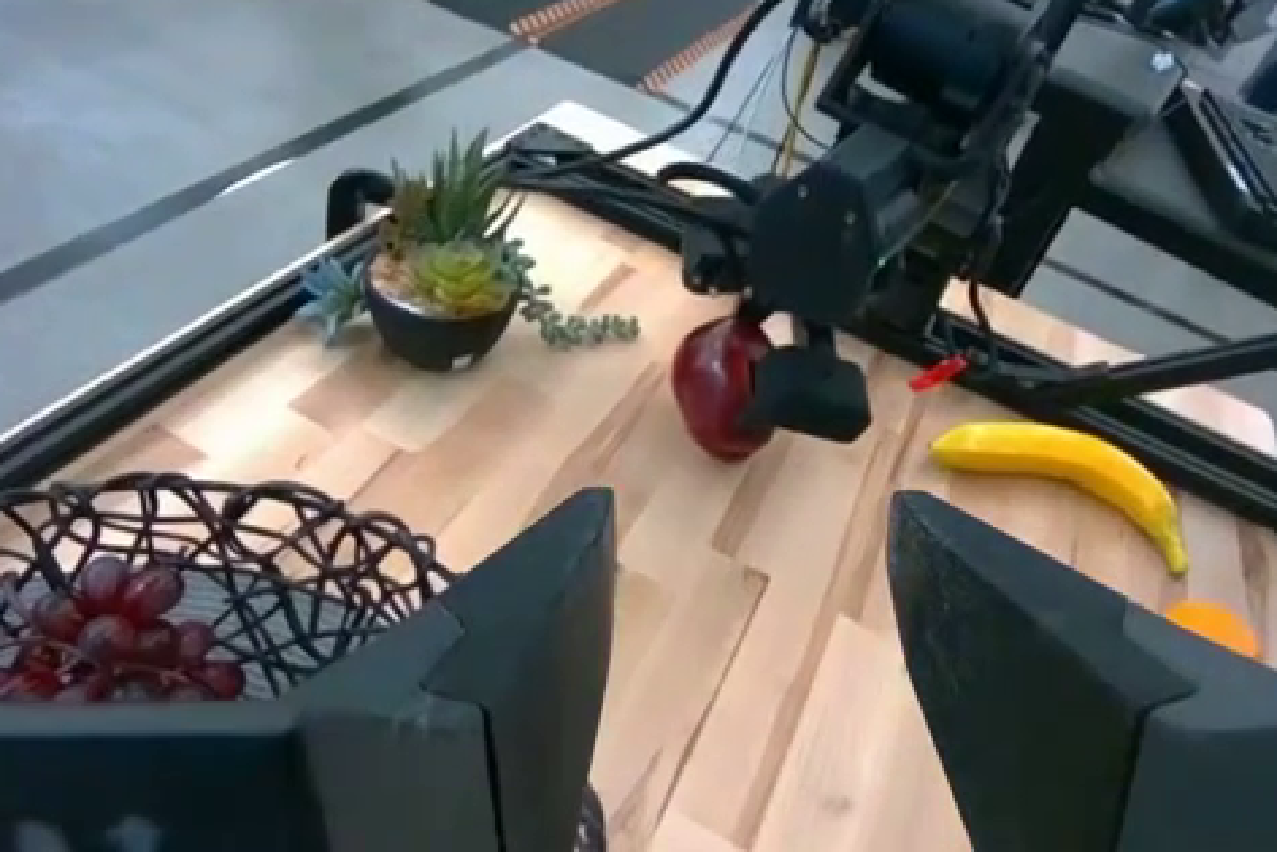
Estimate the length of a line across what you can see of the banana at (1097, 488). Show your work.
Real size ≈ 16.8 cm
Edges: (962, 424), (1177, 526)
Size in pixels = √((1177 - 962)² + (526 - 424)²) = 238 px
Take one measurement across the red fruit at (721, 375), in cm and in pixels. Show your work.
Real size ≈ 8.6 cm
Edges: (719, 455), (723, 320)
Size in pixels = √((723 - 719)² + (455 - 320)²) = 135 px
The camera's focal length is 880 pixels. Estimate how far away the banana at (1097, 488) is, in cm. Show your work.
Distance from the camera = focal length · real size / size in pixels = 880 · 16.8 / 238 = 62.1 cm
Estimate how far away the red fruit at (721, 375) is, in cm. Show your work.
Distance from the camera = focal length · real size / size in pixels = 880 · 8.6 / 135 = 56.1 cm
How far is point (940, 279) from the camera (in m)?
0.70
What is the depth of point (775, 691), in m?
0.47
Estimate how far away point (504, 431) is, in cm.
56.6
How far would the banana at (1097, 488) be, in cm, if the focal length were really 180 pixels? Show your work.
Distance from the camera = focal length · real size / size in pixels = 180 · 16.8 / 238 = 12.7 cm
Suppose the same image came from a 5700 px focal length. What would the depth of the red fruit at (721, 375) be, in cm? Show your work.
Distance from the camera = focal length · real size / size in pixels = 5700 · 8.6 / 135 = 363.1 cm
